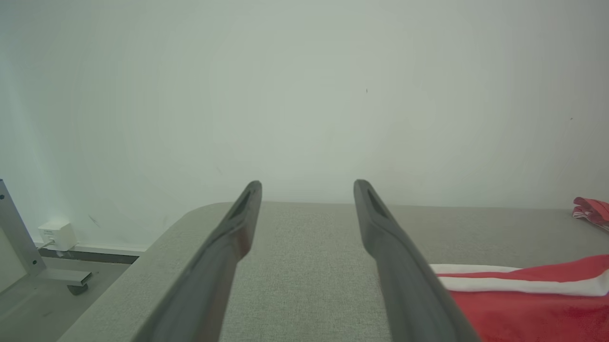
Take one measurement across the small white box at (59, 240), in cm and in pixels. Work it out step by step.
True size ≈ 11.2 cm
Edges: (52, 221), (64, 251)
Size in the image = √((64 - 52)² + (251 - 221)²) = 32 px
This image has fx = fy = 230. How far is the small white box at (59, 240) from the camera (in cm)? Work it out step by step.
Distance = focal length · true size / size in the image = 230 · 11.2 / 32 = 80.5 cm
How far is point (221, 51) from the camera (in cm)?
59.1
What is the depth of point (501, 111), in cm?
60.1
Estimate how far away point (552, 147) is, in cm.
62.2
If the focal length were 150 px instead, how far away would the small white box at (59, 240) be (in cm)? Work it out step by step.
Distance = focal length · true size / size in the image = 150 · 11.2 / 32 = 52.5 cm
